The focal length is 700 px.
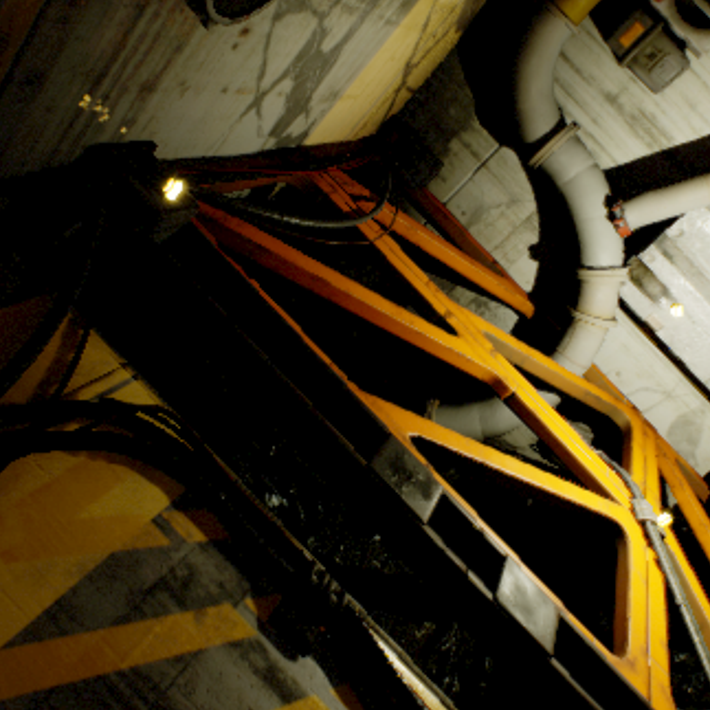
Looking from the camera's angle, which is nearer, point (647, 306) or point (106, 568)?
point (106, 568)

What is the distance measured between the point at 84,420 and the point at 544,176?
254 inches

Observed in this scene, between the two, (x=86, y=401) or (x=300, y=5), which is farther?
(x=300, y=5)

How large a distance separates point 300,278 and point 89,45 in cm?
228

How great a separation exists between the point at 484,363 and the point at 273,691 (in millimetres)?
3965

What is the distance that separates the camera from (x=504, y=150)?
26.4 ft

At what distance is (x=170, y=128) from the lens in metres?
4.45

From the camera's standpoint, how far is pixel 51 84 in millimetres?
3268

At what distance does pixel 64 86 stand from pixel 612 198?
18.7 feet

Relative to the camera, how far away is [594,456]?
652cm

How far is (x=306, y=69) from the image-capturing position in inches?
208

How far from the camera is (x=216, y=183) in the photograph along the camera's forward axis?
200 inches

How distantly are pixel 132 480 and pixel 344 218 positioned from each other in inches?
154

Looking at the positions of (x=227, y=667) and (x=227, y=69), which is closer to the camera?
(x=227, y=667)

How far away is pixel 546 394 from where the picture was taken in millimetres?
7867

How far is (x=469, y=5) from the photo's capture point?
703 cm

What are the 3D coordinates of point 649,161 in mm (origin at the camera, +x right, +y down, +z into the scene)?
(3252, -2139, 7537)

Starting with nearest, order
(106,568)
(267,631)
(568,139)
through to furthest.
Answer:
(106,568), (267,631), (568,139)

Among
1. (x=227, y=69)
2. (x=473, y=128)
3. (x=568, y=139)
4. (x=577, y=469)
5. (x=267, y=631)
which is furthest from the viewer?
(x=473, y=128)

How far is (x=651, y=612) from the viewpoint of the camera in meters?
5.25

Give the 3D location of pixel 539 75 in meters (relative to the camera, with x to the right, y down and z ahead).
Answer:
(1.91, -2.88, 7.09)

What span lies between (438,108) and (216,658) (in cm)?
700

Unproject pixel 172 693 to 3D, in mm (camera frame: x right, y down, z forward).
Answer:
(-618, 1153, 2470)
